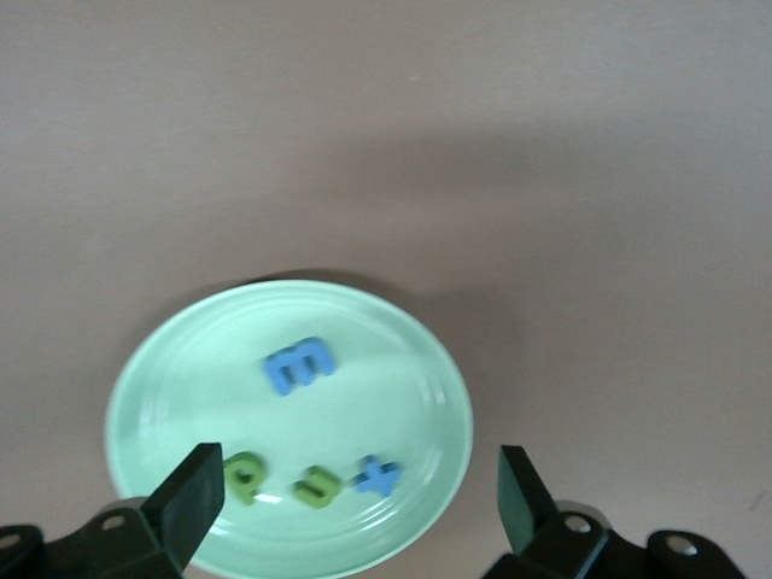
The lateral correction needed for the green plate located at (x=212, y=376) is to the left.
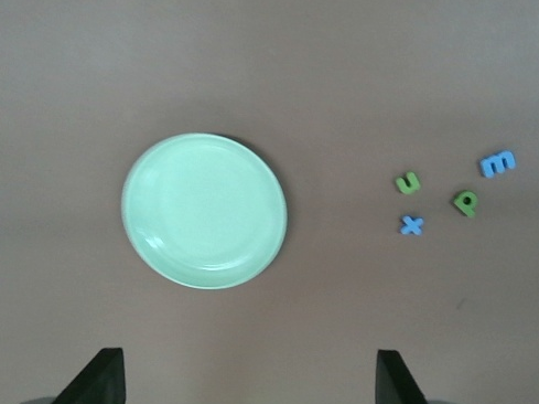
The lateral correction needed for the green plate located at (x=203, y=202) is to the left.
